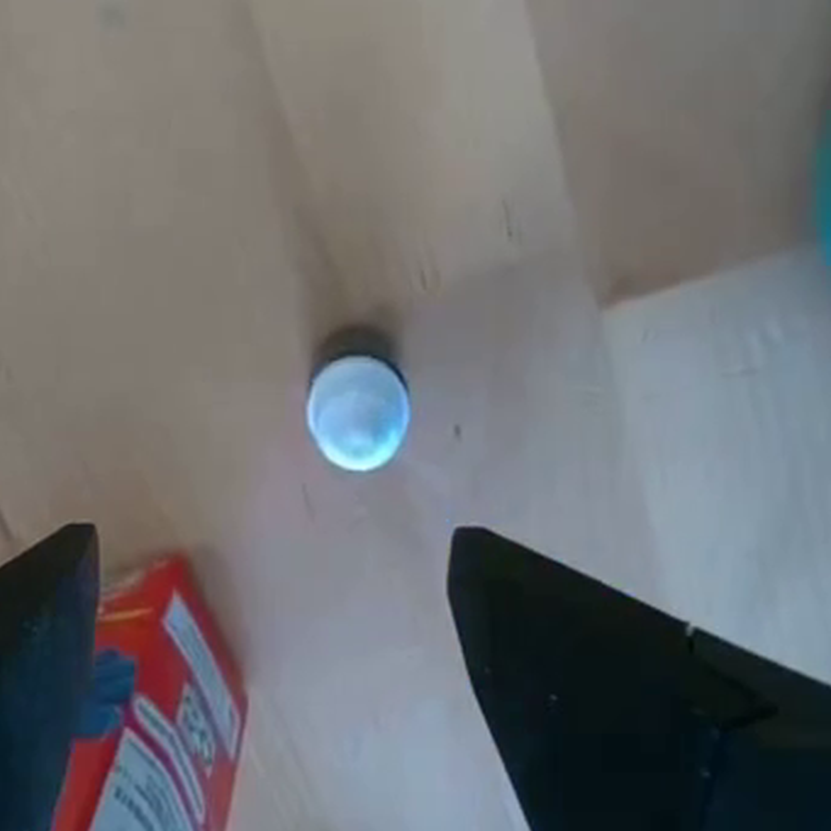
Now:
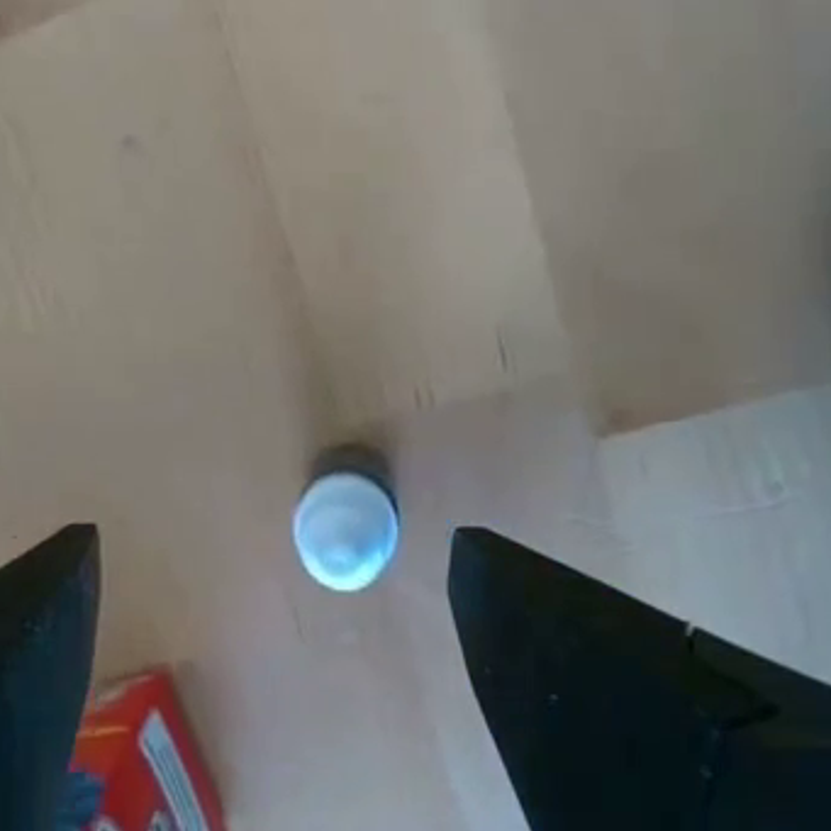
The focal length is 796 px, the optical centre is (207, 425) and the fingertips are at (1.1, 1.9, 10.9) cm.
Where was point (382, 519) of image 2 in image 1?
[395, 401]
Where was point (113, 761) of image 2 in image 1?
[142, 642]
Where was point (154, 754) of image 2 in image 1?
[178, 633]
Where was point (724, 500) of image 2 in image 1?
[723, 362]
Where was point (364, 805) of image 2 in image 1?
[376, 667]
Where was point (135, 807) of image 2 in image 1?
[166, 683]
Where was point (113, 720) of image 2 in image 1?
[138, 603]
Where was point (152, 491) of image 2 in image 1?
[158, 384]
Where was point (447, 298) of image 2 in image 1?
[452, 174]
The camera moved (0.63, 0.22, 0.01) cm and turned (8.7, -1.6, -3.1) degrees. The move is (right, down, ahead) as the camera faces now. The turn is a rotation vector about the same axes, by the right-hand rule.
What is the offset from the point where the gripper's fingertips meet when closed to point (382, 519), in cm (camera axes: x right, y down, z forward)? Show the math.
Match in image 1: (395, 401)
Lens distortion: small
Corrected for the turn = (395, 401) rotated by (-8.7, 1.6, 3.1) degrees = (418, 534)
Disparity in x = 418 - 382 = 36 px
Pixels from centre = 418 - 207 = 211 px
Depth = (focal length * move right - pixels from centre * move ahead) / disparity = (796 * 0.63 - 211 * 0.01) / 36 = (501.48 - 2.11) / 36 = 499.37 / 36 = 13.9 cm
Right of the camera = (x - centre x) * depth / focal length = (382 - 207) * 13.9 / 796 = 3.1 cm
Down from the camera = (y - centre y) * depth / focal length = (519 - 425) * 13.9 / 796 = 1.6 cm
Offset = (right, down, depth) - fingertips = (3.1, 1.6, 13.9) - (1.1, 1.9, 10.9) = (2.0, -0.3, 3.0) cm
Between the fingers? no
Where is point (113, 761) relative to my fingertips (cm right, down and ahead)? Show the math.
Match in image 1: (142, 642)
Lens distortion: small
Corrected for the turn = (142, 642) rotated by (-8.7, 1.6, 3.1) degrees = (146, 774)
Disparity in x = 146 - 113 = 33 px
Pixels from centre = 146 - 207 = -61 px
Depth = (focal length * move right - pixels from centre * move ahead) / disparity = (796 * 0.63 - (-61) * 0.01) / 33 = (501.48 - (-0.61)) / 33 = 502.09 / 33 = 15.2 cm
Right of the camera = (x - centre x) * depth / focal length = (113 - 207) * 15.2 / 796 = -1.8 cm
Down from the camera = (y - centre y) * depth / focal length = (761 - 425) * 15.2 / 796 = 6.4 cm
Offset = (right, down, depth) - fingertips = (-1.8, 6.4, 15.2) - (1.1, 1.9, 10.9) = (-2.9, 4.5, 4.3) cm
Between the fingers? no
